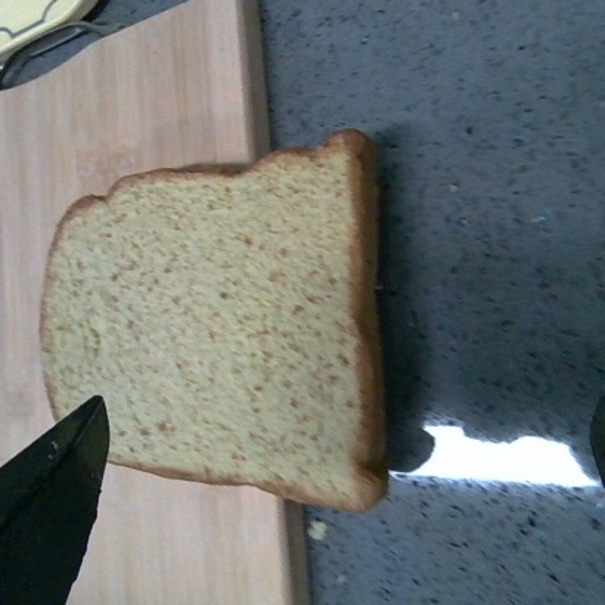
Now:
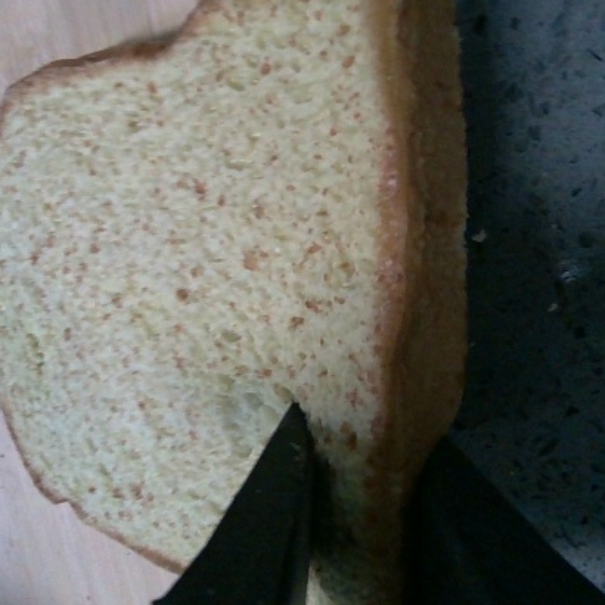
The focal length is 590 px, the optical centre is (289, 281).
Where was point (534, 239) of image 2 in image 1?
[405, 290]
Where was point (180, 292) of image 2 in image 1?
[223, 294]
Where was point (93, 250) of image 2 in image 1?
[166, 271]
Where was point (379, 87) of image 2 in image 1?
[347, 205]
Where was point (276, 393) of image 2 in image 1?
[276, 347]
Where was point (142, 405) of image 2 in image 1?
[179, 365]
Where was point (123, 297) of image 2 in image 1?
[181, 298]
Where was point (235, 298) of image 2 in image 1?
[259, 296]
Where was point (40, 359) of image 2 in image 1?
[98, 345]
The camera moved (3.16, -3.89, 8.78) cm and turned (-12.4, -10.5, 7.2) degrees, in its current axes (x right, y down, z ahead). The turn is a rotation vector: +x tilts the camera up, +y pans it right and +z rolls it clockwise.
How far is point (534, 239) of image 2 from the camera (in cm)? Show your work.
In image 1: (405, 290)
Lens distortion: small
Without the rotation = (405, 290) rotated by (12.4, 10.5, -7.2) degrees = (519, 134)
Parallax in y = 134 - 239 = -105 px
Pixels from centre = 134 - 281 = -147 px
Depth = (focal length · move down - pixels from centre · move ahead) / parallax = (590 · (-3.89) - (-147) · 8.78) / (-105) = (-2295.1 - (-1290.66)) / (-105) = -1004.44 / (-105) = 9.6 cm
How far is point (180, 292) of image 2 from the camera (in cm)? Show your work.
In image 1: (223, 294)
Lens distortion: small
Without the rotation = (223, 294) rotated by (12.4, 10.5, -7.2) degrees = (325, 166)
Parallax in x = 325 - 180 = 145 px
Pixels from centre = 325 - 289 = 36 px
Depth = (focal length · move right - pixels from centre · move ahead) / parallax = (590 · 3.16 - 36 · 8.78) / 145 = (1864.4 - 316.08) / 145 = 1548.32 / 145 = 10.7 cm
